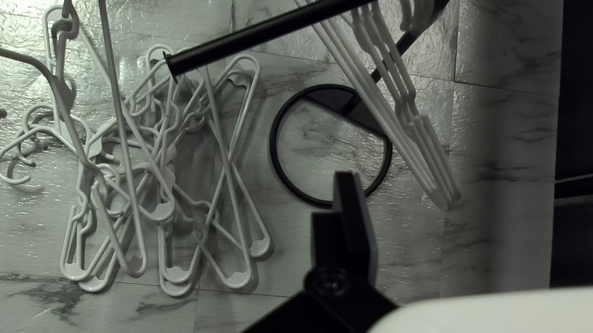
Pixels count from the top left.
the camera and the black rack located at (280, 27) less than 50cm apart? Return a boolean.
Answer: true
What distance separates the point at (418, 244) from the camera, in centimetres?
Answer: About 62.8cm.
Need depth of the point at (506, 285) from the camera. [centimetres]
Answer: Estimated at 63.8cm.
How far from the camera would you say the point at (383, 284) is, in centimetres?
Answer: Roughly 61.3cm.
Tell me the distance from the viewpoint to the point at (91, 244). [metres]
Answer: Around 0.565m.
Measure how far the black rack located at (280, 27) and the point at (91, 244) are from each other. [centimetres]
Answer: Approximately 41.0cm.
